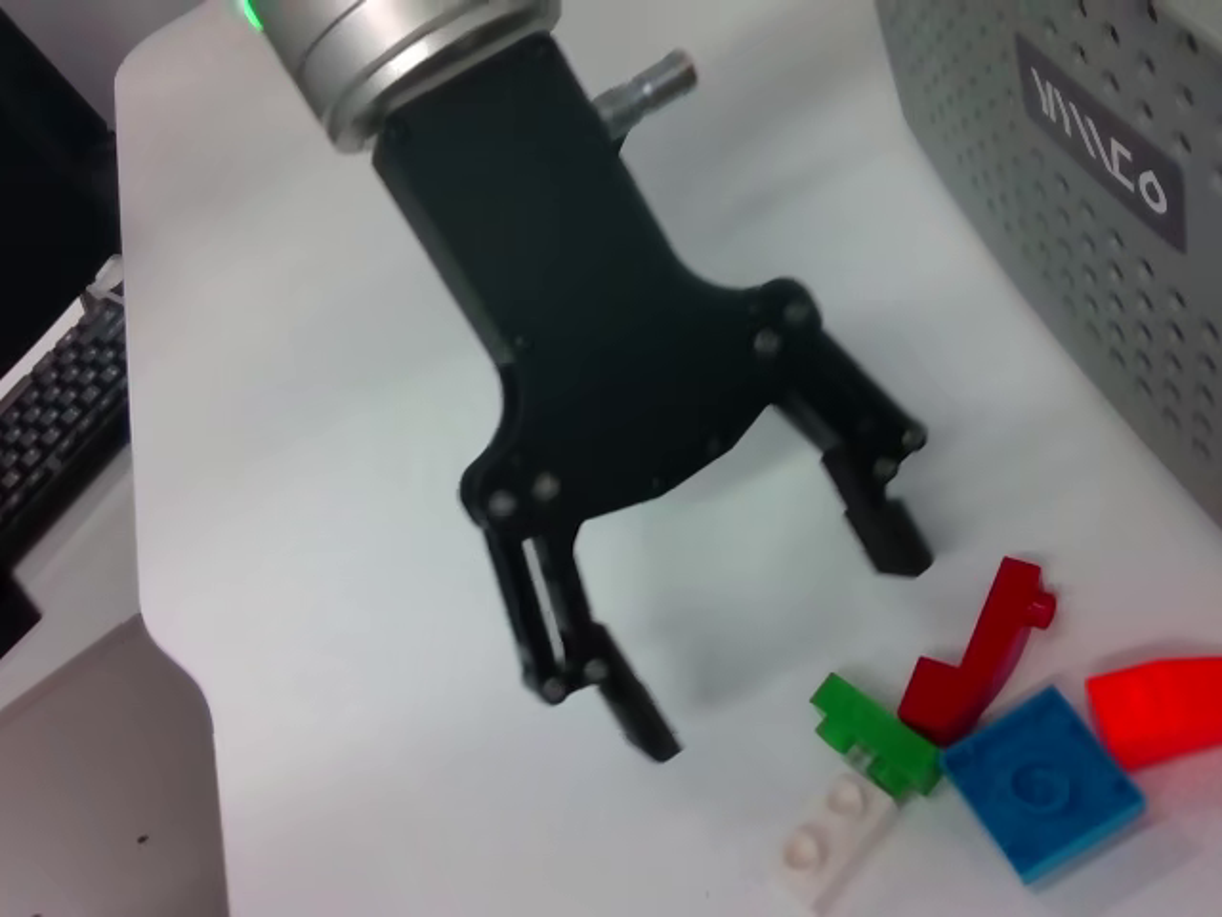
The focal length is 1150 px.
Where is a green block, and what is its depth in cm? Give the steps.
Position in the image: (869, 726)
Opposite edges: (815, 694), (934, 788)
Apparent span = √((934 - 815)² + (788 - 694)²) = 152 px
True span ≈ 3.4 cm
Distance from the camera = focal length · true span / apparent span = 1150 · 3.4 / 152 = 25.7 cm
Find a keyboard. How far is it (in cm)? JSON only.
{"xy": [58, 409], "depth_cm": 81.3}
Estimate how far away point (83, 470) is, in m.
0.788
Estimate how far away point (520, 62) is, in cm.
22.6
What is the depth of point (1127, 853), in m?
0.252
